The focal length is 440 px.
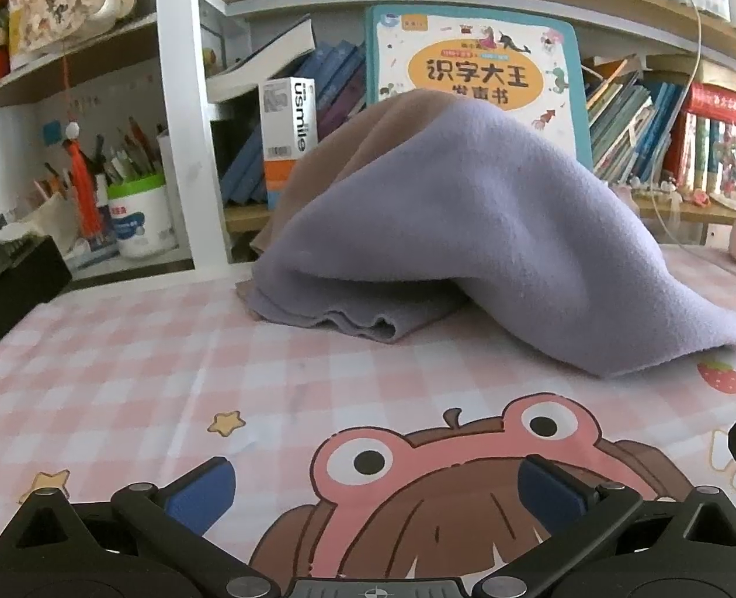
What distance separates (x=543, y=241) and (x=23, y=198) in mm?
776

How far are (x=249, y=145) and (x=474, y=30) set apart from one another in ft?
0.955

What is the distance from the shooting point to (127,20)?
1.232 ft

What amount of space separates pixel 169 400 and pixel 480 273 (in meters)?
0.192

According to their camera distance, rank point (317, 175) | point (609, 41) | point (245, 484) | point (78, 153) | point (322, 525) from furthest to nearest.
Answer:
1. point (609, 41)
2. point (78, 153)
3. point (317, 175)
4. point (245, 484)
5. point (322, 525)

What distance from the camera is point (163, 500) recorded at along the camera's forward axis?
0.087 metres

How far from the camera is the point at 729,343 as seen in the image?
20.6 centimetres

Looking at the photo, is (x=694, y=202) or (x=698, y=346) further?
(x=694, y=202)

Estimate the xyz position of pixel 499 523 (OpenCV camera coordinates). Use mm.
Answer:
(51, 86, 147)

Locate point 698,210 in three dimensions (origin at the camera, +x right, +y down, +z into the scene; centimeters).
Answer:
(46.1, -14.2, 47.9)

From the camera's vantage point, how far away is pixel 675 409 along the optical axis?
0.193 m

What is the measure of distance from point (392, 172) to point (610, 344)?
15.7cm

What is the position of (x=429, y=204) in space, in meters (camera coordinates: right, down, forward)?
(0.034, -0.053, 0.240)

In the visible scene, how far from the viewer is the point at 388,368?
25.2 cm

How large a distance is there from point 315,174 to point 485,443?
0.820 ft

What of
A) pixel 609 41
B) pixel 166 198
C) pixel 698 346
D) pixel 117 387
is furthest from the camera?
pixel 609 41

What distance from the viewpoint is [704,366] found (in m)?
0.225

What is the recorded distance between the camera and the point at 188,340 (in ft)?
0.984

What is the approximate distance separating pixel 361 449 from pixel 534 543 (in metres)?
0.089

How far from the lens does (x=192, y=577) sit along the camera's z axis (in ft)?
0.184

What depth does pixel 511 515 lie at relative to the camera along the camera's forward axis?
14.9cm

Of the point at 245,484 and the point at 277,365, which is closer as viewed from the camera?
the point at 245,484

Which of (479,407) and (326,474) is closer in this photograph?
(326,474)
